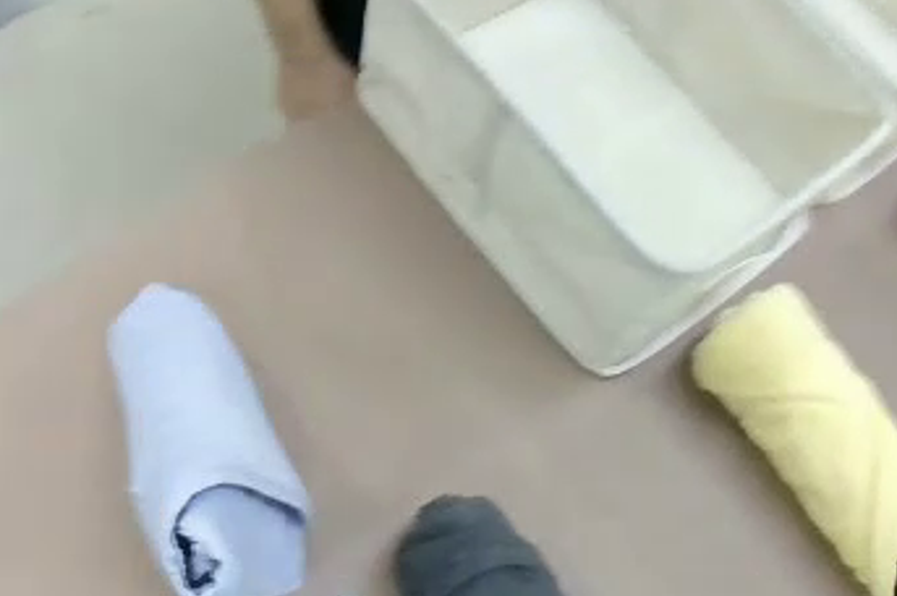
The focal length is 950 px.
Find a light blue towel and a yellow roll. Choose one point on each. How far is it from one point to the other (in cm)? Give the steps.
Light blue towel: pixel (218, 495), depth ≈ 36.4 cm
Yellow roll: pixel (793, 390), depth ≈ 53.7 cm
Offset across the image ≈ 28.0 cm
Depth offset = 53.7 - 36.4 = 17.3 cm
Distance = √(offset across the image² + depth offset²) = √(28.0² + 17.3²) = 32.9 cm
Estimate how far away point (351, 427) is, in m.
0.553
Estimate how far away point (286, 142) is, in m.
0.615
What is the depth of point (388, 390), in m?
0.566
